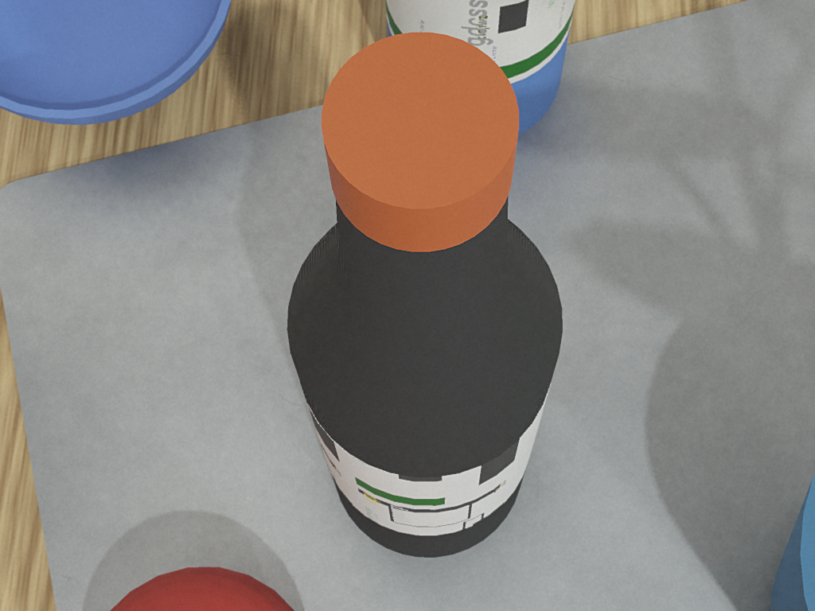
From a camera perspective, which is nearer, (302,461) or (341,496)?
(341,496)

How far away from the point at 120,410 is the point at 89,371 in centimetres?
1.7

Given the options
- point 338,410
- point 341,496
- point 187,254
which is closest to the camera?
point 338,410

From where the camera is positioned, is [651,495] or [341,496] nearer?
[341,496]

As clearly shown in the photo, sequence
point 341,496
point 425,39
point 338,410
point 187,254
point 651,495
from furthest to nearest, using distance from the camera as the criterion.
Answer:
point 187,254 > point 651,495 > point 341,496 > point 338,410 > point 425,39

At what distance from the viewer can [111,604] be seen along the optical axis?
40.5 centimetres

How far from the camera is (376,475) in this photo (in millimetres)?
308

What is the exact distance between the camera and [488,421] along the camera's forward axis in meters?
0.274

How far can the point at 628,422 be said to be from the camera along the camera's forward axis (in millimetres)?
421

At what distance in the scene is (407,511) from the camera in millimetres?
339

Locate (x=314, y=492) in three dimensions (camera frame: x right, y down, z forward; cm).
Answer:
(-2.9, 5.9, 41.6)

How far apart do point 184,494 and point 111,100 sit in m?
0.141

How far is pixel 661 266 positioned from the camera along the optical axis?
439 millimetres

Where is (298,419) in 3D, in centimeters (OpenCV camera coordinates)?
(-3.5, 3.6, 42.4)

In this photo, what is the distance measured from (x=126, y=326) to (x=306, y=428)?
6.9cm

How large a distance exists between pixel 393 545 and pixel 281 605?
0.048 metres

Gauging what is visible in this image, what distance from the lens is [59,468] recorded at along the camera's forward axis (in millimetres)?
420

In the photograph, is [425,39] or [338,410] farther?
[338,410]

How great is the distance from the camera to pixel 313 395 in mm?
282

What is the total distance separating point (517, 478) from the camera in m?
0.359

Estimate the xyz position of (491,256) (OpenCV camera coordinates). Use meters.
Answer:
(0.015, -0.008, 0.229)

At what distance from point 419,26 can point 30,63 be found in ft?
0.506

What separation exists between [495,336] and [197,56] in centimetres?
21.6
